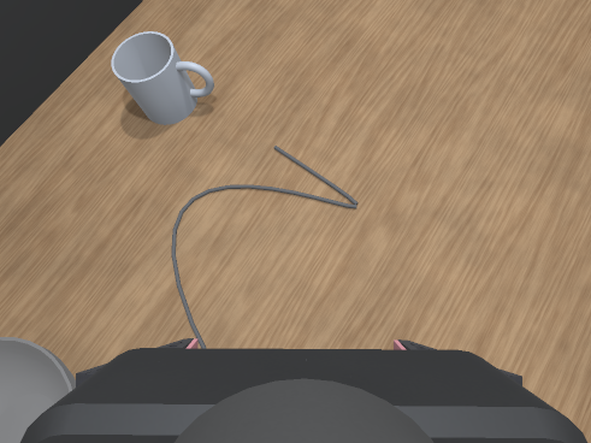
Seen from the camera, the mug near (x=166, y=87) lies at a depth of 415 millimeters.
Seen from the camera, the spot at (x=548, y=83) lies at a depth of 436 millimeters.
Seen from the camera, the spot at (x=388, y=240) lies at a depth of 385 millimeters.
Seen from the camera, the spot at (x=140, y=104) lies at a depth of 438 millimeters.
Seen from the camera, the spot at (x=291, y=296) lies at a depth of 373 millimeters.
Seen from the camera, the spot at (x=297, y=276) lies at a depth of 380 millimeters.
